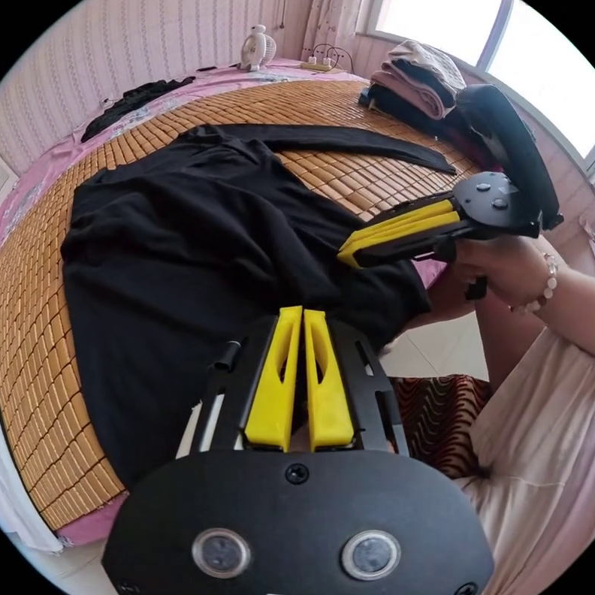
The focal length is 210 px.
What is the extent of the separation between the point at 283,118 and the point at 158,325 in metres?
0.53

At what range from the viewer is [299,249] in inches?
8.84

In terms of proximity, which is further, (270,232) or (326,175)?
(326,175)

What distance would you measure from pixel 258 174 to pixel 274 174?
0.074 feet

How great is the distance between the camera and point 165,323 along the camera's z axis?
18.5cm

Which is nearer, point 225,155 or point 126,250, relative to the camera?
point 126,250

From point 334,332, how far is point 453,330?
1023mm

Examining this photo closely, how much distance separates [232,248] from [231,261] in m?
0.01

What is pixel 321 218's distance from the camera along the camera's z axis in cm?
24.7

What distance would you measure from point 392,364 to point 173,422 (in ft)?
2.51

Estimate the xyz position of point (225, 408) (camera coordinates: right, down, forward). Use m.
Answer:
(-0.025, 0.038, 0.065)

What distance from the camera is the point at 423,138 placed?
444 millimetres

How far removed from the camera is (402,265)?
0.23 m

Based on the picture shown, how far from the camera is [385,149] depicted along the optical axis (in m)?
0.35

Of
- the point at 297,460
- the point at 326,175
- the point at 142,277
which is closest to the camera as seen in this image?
the point at 297,460

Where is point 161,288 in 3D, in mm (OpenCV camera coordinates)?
(-143, -10, 197)

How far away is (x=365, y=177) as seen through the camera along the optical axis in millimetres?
315

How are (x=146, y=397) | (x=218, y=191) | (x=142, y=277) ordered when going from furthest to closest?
(x=218, y=191), (x=142, y=277), (x=146, y=397)

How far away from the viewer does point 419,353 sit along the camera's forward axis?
75.8 centimetres

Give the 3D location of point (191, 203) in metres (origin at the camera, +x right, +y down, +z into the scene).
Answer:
(-0.130, -0.115, 0.227)

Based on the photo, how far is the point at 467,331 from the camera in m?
0.83

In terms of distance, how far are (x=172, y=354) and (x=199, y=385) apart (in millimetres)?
40

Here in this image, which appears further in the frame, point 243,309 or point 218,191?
point 218,191
